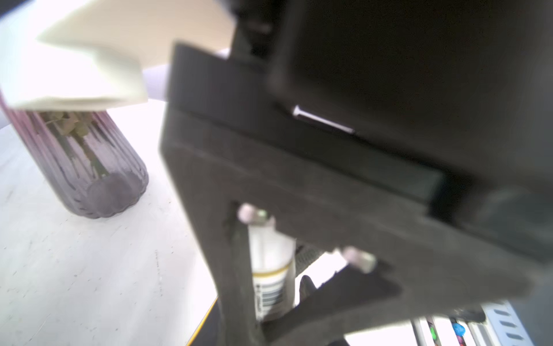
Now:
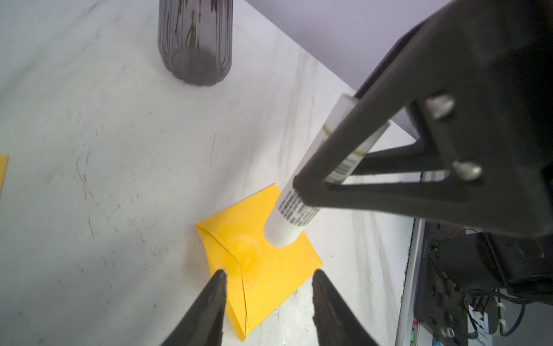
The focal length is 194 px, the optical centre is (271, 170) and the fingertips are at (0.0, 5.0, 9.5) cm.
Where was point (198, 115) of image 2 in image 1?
[131, 243]
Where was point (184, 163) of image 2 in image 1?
[131, 309]
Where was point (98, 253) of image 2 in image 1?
out of view
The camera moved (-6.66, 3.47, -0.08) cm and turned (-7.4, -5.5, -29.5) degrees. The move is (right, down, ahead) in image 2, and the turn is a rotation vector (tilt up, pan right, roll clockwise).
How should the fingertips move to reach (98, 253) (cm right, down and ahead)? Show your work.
In image 1: out of view, so can't triangulate
Depth by eye ~ 17.2 cm
Right of the camera ~ -15.4 cm
Down from the camera ~ 6.9 cm
Offset = (right, down, depth) - fingertips = (-15.4, 6.9, 17.2) - (0.0, 5.0, 9.5) = (-15.4, 1.9, 7.7) cm
Between the fingers? no
